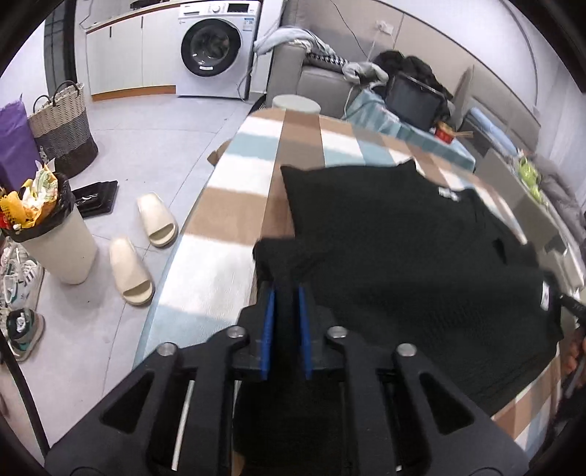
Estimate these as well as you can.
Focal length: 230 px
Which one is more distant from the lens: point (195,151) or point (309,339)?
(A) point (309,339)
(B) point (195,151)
(B) point (195,151)
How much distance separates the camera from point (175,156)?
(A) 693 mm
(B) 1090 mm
(B) 1090 mm
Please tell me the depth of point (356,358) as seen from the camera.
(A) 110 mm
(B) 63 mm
(B) 63 mm
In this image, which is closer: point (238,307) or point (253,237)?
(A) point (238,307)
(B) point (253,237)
(A) point (238,307)
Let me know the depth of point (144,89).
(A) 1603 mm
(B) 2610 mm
(A) 1603 mm
